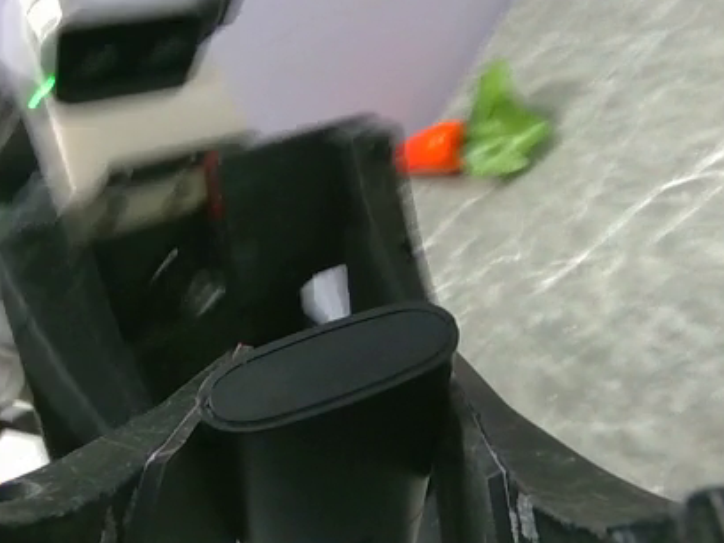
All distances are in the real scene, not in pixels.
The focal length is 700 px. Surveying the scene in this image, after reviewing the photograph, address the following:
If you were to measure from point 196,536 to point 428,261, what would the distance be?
0.539 metres

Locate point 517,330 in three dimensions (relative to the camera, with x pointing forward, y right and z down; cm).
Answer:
(47.5, 10.6, 4.1)

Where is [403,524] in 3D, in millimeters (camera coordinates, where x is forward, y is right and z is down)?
(131, 8, 48)

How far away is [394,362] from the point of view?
10.9 cm

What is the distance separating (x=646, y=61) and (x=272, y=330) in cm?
36.3

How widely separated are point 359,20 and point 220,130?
53.1 cm

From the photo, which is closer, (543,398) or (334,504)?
(334,504)

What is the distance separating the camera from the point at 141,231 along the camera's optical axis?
200 mm

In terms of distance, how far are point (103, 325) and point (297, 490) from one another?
0.088m

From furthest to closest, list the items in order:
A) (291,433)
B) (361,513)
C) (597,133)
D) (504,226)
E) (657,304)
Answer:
1. (504,226)
2. (597,133)
3. (657,304)
4. (361,513)
5. (291,433)

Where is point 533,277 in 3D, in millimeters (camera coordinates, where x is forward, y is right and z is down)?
(482, 118, 4)

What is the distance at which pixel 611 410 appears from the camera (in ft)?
1.239

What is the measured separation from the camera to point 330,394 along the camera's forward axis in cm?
10.4

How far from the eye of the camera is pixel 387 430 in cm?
11.2

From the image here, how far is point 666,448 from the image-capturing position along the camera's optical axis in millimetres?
339

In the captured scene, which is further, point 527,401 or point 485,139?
point 485,139

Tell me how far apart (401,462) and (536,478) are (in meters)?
0.044

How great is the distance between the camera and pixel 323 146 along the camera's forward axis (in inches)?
8.67

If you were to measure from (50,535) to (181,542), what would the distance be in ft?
0.119

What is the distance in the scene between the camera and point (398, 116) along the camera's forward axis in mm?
751

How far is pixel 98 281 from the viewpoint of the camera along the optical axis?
18.2 cm

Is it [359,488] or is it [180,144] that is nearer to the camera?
[359,488]

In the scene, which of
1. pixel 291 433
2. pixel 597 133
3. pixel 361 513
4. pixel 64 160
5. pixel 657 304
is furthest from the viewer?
pixel 597 133
